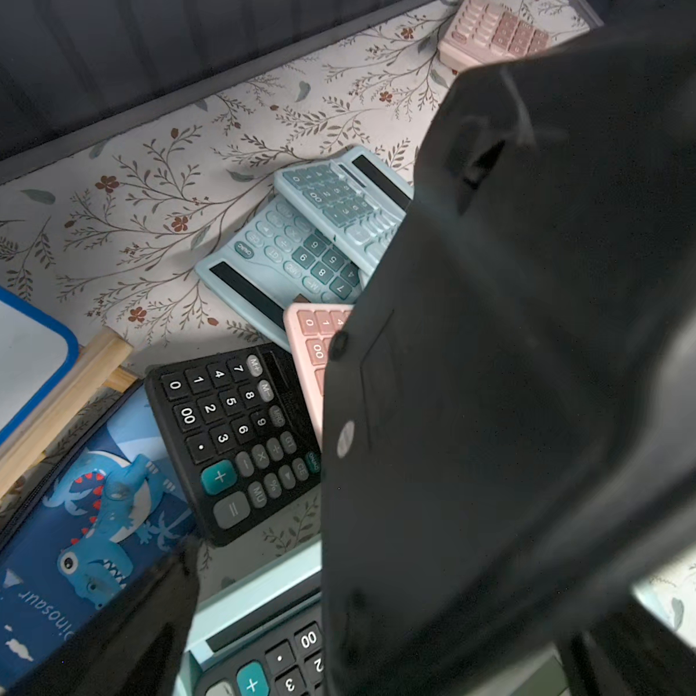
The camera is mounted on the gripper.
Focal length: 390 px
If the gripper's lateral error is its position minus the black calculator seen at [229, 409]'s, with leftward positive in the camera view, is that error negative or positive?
negative
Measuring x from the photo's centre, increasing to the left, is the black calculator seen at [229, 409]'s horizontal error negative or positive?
positive
